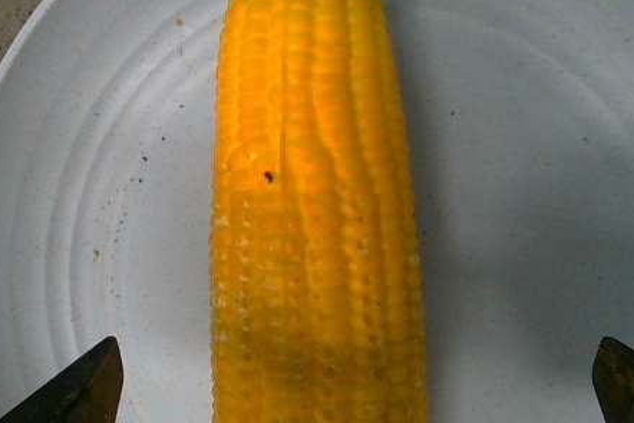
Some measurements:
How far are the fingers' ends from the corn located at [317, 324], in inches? Estimated at 0.5 inches.
